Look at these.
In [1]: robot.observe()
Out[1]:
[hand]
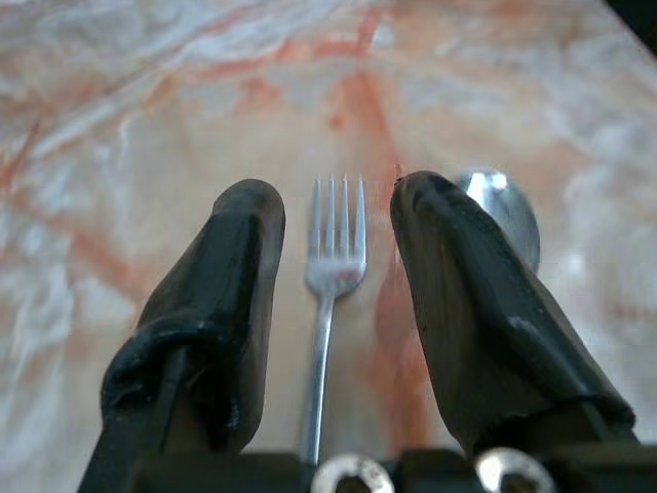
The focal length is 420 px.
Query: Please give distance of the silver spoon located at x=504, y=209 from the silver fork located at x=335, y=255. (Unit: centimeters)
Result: 7.2
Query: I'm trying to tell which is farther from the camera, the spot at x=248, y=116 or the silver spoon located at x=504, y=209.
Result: spot at x=248, y=116
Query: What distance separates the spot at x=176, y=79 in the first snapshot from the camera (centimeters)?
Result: 31.2
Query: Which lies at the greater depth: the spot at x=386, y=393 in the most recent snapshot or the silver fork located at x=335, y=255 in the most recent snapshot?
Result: silver fork located at x=335, y=255 in the most recent snapshot
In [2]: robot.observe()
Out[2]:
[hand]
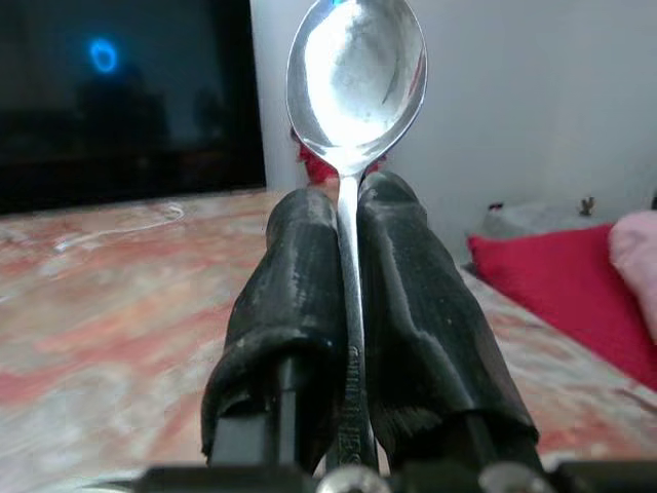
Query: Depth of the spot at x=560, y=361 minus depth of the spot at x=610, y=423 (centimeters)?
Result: 6.6
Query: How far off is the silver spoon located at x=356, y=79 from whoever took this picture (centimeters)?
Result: 11.3
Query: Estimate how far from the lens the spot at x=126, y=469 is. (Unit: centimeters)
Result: 25.2
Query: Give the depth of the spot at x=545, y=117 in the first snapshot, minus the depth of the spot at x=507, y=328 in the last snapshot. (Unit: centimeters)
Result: -19.2
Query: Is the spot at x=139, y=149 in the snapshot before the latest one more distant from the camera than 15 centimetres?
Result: yes
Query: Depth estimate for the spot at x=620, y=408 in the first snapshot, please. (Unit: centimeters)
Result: 6.1
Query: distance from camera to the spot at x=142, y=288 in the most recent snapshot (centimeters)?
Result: 47.5
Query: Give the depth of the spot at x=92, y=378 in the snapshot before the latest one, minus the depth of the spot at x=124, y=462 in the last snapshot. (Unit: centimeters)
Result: -10.7
